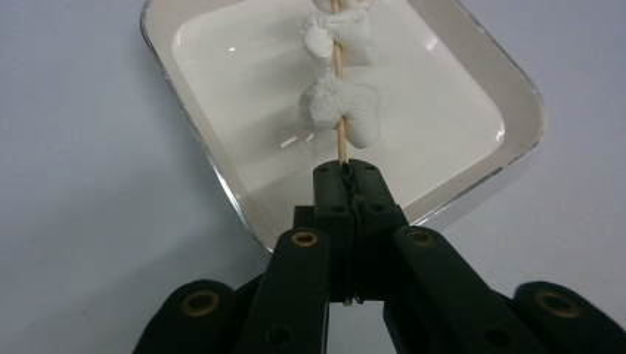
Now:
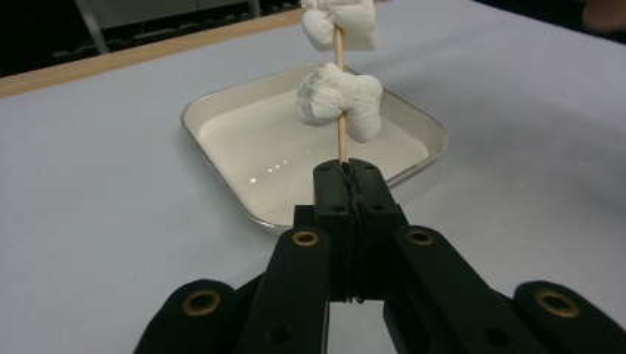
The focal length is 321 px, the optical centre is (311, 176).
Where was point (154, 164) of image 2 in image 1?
[100, 100]
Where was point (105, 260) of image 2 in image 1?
[34, 276]
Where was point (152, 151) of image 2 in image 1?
[96, 72]
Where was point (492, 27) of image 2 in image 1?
out of view
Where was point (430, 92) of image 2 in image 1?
[516, 13]
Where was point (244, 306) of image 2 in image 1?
on the gripper
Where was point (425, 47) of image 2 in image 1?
out of view
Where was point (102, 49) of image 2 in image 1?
out of view
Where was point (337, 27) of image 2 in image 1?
moved
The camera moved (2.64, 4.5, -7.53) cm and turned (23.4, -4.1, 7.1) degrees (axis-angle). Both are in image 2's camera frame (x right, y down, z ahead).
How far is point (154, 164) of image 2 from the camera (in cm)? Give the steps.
Same point in image 1: (100, 100)
Lens distortion: small
Corrected for the turn = (100, 100) rotated by (-23.4, 4.1, -7.1) degrees = (131, 258)
Disparity in y = 258 - 164 = 94 px
Pixels from centre = 258 - 176 = 82 px
Depth = (focal length * move down - pixels from centre * move ahead) / disparity = (321 * 4.5 - 82 * (-7.53)) / 94 = (1444.5 - (-617.46)) / 94 = 2061.96 / 94 = 21.9 cm
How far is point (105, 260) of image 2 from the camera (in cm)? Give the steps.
Same point in image 1: (34, 276)
Lens distortion: small
Corrected for the turn = (34, 276) rotated by (-23.4, 4.1, -7.1) degrees = (29, 482)
Disparity in y = 482 - 260 = 222 px
Pixels from centre = 482 - 176 = 306 px
Depth = (focal length * move down - pixels from centre * move ahead) / disparity = (321 * 4.5 - 306 * (-7.53)) / 222 = (1444.5 - (-2304.18)) / 222 = 3748.68 / 222 = 16.9 cm
